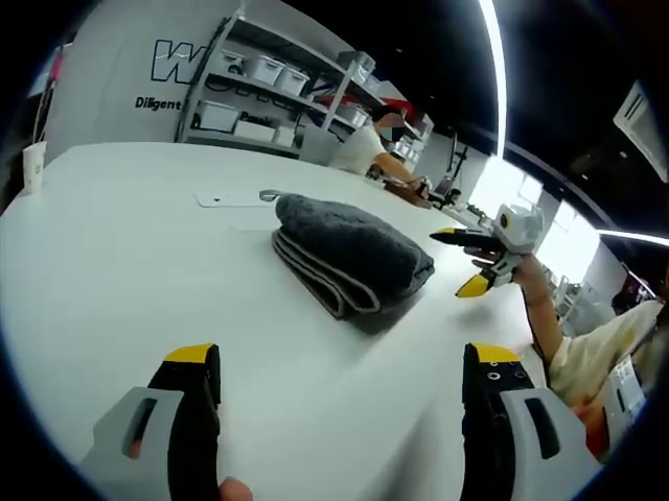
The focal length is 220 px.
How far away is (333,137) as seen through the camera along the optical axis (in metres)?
1.802

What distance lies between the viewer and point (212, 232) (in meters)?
0.238

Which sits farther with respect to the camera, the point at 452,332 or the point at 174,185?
the point at 174,185

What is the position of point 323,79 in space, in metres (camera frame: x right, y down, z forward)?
(-0.221, -2.420, 2.460)

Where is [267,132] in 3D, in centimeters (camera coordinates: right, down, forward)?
(-79.7, -130.9, 211.3)

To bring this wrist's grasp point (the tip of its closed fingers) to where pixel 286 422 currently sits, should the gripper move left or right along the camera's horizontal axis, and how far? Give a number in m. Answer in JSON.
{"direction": "left", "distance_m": 0.028}

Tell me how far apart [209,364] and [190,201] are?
0.951 feet

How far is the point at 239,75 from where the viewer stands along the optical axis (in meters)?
1.286

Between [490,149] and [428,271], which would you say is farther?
[490,149]

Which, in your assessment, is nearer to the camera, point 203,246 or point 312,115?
point 203,246

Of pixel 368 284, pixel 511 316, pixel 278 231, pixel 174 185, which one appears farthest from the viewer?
pixel 511 316

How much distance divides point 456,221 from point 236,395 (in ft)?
6.067

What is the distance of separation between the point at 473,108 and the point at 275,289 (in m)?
5.171

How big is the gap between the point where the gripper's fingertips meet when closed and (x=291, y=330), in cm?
5.8

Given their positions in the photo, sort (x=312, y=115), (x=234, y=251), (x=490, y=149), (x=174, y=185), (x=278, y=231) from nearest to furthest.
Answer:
(x=234, y=251)
(x=278, y=231)
(x=174, y=185)
(x=312, y=115)
(x=490, y=149)

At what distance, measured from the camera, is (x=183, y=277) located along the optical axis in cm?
16.1

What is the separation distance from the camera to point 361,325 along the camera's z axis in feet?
0.674

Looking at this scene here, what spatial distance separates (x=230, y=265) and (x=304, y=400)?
14.7 cm

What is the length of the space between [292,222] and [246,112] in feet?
8.756

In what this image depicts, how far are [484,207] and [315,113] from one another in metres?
4.611

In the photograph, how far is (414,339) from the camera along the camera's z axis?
8.32 inches

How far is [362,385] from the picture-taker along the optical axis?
14.3cm

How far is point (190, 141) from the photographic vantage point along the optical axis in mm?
1683

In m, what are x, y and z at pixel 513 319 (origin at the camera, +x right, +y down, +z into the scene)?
(0.387, 0.155, 0.360)

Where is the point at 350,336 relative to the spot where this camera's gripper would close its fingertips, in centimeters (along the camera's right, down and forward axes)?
(1.3, 2.6, 6.2)

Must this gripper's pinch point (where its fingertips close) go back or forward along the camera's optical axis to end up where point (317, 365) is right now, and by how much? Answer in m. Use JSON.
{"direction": "forward", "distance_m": 0.022}

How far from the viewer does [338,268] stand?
213 millimetres
